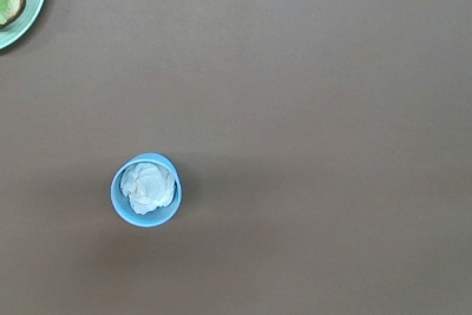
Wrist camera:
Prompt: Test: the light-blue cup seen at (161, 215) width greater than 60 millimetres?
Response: yes

